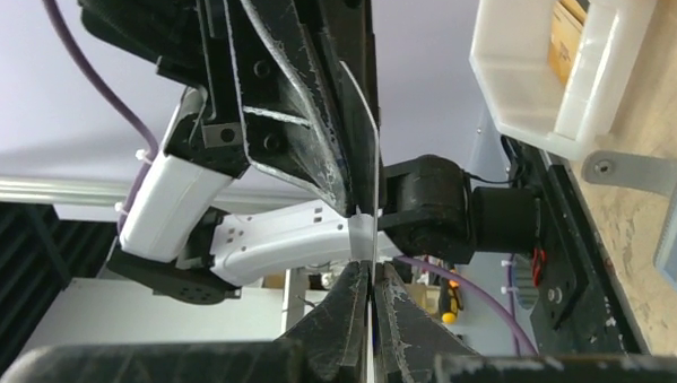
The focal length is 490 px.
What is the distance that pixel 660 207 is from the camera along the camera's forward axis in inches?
10.95

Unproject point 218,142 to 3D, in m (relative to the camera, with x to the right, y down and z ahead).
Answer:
(-0.050, -0.021, 0.213)

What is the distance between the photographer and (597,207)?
360mm

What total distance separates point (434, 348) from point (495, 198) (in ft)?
1.27

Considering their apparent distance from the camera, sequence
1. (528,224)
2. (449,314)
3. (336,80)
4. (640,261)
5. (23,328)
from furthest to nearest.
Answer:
(23,328) → (449,314) → (528,224) → (640,261) → (336,80)

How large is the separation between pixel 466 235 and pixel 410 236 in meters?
0.05

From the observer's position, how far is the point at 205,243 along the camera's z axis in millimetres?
509

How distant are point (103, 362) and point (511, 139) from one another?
1.741 ft

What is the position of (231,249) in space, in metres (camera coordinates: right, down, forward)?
(-0.105, 0.057, 0.498)

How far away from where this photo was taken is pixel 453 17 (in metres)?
0.62

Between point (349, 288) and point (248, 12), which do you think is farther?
point (248, 12)

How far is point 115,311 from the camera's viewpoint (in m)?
3.18

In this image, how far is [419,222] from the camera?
0.41 meters

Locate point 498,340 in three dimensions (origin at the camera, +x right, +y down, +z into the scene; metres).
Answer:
(0.199, 0.185, 0.593)

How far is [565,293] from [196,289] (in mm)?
354

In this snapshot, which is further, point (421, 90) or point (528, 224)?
point (421, 90)

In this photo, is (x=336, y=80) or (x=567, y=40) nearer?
(x=336, y=80)

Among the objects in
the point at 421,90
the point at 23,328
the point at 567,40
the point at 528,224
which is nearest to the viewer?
the point at 567,40

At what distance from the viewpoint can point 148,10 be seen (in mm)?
256

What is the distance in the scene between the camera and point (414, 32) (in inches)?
25.37

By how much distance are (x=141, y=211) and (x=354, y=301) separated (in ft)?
1.25

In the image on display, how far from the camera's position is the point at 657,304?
278 mm

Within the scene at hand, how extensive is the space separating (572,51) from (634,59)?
0.265 feet
